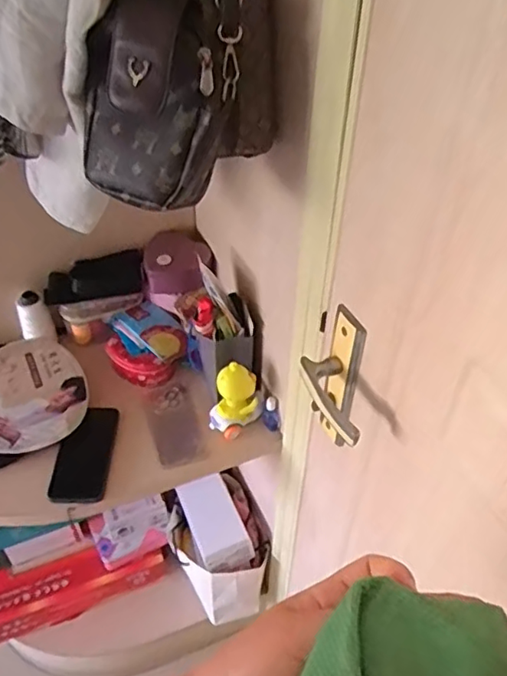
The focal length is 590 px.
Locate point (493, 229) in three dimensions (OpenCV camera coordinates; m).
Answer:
(0.163, -0.074, 0.401)

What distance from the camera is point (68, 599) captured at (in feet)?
3.864

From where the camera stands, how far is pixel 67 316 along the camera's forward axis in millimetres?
990

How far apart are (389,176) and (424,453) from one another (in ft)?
0.840

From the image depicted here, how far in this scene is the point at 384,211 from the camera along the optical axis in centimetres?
51.0

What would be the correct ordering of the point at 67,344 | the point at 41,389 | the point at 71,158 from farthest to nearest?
1. the point at 67,344
2. the point at 41,389
3. the point at 71,158

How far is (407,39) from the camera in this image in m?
0.427

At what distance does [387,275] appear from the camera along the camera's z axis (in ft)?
1.752

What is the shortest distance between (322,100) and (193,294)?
0.485m

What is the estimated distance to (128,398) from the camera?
935mm

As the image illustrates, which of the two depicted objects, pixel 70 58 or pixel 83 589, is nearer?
pixel 70 58

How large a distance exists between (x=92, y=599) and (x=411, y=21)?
117.7 cm

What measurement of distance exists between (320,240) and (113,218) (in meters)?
1.027

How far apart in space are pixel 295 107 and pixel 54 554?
3.298 feet

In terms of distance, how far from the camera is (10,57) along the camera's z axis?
1.806 feet

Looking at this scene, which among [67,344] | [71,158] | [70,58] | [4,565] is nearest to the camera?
[70,58]

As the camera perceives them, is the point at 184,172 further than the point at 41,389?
No

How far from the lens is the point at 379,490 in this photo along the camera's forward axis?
664 mm

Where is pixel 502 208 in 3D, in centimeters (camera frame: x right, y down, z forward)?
(16.4, -8.5, 39.0)

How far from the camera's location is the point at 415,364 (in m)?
0.530

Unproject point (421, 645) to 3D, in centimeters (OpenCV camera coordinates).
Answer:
(7.8, 14.3, 27.2)

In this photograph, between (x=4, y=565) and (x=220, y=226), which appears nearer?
(x=220, y=226)

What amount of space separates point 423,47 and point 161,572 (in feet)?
3.660
